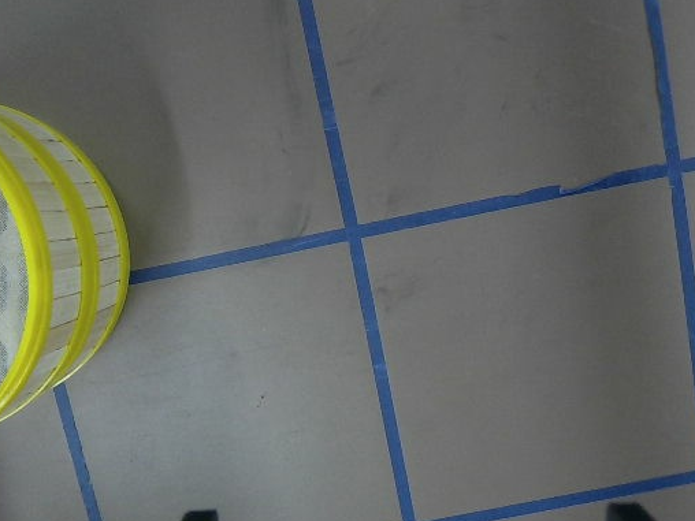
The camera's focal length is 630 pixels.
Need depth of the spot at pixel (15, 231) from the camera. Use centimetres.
38.3 cm

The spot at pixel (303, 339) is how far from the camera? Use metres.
0.475 m

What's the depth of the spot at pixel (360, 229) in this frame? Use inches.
18.3 in

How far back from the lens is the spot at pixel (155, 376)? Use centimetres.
48.2 cm

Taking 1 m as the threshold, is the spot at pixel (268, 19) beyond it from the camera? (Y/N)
N

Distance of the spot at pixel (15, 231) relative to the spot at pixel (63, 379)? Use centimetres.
12.6 cm

